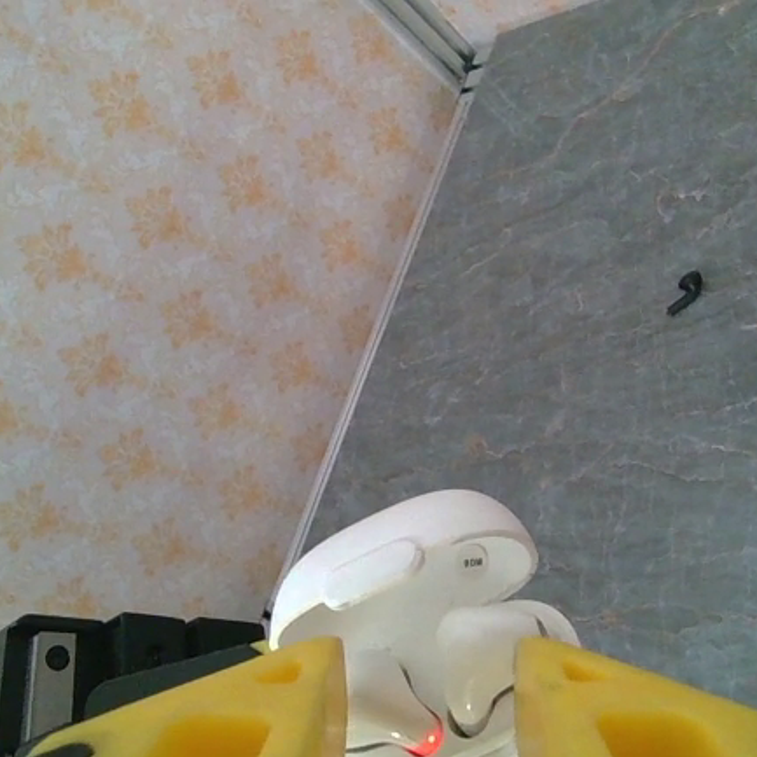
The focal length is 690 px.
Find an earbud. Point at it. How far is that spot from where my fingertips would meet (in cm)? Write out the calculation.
Where the fingertips would meet: at (432, 669), depth ≈ 9.3 cm
Earbud: at (385, 710), depth ≈ 10.1 cm
Forward = object depth - fingertip depth = 10.1 - 9.3 = 0.8 cm
Right of the fingertips ≈ -0.7 cm
Down from the fingertips ≈ 0.9 cm
Distance = √(forward² + right² + down²) = √(0.8² + (-0.7)² + 0.9²) = 1.4 cm
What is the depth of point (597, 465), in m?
0.468
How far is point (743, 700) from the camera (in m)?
0.359
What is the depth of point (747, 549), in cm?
38.3
